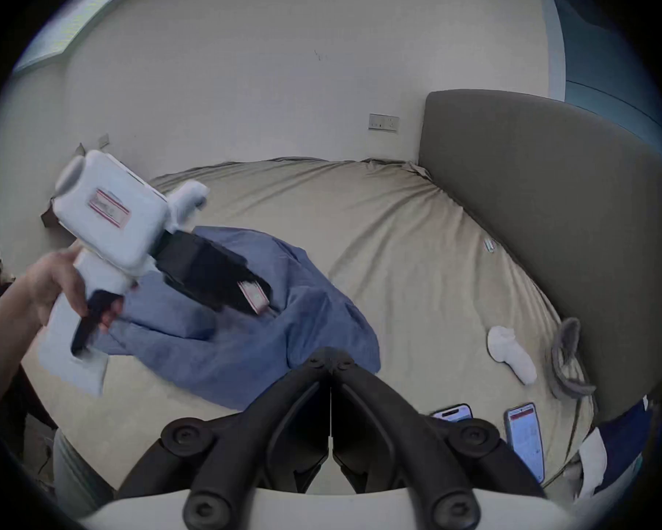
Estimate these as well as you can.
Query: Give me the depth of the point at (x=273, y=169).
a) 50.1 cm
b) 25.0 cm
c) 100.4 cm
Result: c
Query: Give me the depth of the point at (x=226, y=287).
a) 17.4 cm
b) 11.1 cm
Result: a
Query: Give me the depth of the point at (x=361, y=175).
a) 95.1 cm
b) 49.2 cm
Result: a
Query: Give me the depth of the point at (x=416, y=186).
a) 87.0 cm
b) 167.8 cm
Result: a
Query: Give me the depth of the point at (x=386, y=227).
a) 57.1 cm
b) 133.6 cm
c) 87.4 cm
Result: a
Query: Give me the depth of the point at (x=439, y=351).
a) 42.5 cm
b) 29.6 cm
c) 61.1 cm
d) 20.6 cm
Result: b
